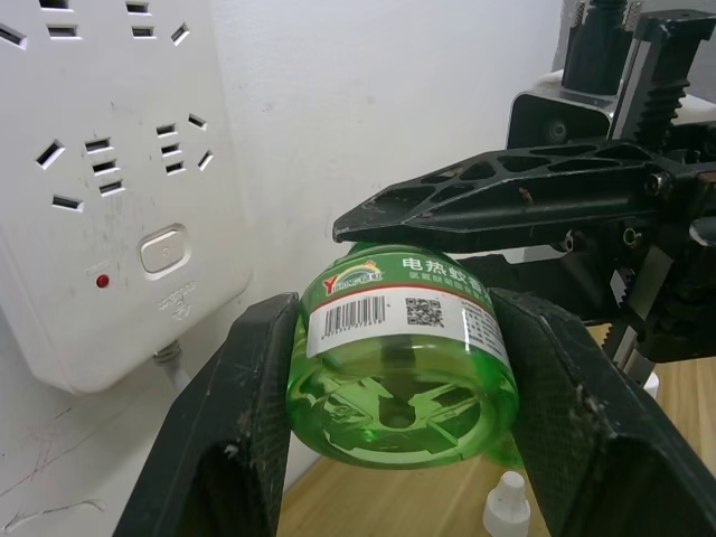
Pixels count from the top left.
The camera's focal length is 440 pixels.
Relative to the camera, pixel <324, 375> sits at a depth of 7.2 centimetres.
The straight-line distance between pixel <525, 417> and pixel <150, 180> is 12.7 centimetres.
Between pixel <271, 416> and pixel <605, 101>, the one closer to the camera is pixel <271, 416>.
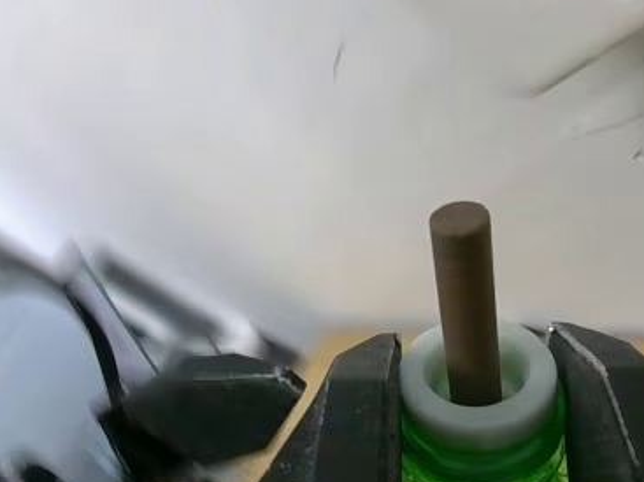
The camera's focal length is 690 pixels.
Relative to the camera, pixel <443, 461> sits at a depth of 8.2 centimetres.
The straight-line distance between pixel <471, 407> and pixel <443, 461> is 0.8 centimetres.
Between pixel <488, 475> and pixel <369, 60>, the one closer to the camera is pixel <488, 475>.
